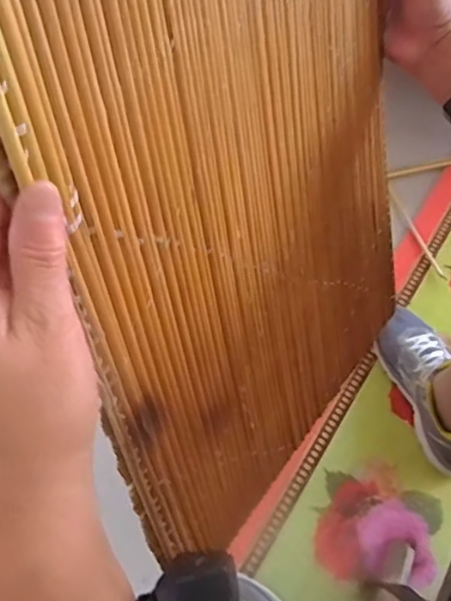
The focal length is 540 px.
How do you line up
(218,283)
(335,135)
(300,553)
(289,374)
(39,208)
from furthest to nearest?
1. (300,553)
2. (289,374)
3. (335,135)
4. (218,283)
5. (39,208)

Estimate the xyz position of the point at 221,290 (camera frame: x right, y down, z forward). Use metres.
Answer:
(-0.003, -0.008, 0.361)

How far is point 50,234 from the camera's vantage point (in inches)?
8.02

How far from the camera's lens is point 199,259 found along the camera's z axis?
32.9 cm

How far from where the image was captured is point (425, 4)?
16.48 inches

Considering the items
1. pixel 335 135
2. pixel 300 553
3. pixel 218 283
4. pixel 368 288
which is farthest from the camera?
pixel 300 553

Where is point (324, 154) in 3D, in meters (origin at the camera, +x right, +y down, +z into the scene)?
(0.080, -0.119, 0.422)

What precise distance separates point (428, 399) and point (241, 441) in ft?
1.307

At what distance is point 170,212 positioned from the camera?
0.291 m

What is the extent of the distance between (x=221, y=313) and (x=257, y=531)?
1.562ft

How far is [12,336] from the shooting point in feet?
0.650

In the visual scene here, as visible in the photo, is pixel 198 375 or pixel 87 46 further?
pixel 198 375

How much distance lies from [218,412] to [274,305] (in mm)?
92

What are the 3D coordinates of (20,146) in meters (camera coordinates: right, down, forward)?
(-0.079, -0.059, 0.200)

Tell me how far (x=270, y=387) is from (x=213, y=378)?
95 mm

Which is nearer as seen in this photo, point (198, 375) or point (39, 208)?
point (39, 208)

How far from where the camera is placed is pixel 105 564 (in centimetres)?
23.4

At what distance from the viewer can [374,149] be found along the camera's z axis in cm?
50.6

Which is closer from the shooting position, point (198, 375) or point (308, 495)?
point (198, 375)

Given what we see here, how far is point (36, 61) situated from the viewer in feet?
0.632

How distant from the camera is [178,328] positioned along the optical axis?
33.4cm

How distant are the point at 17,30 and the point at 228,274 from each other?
0.210 m

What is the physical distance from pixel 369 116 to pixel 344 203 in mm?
84
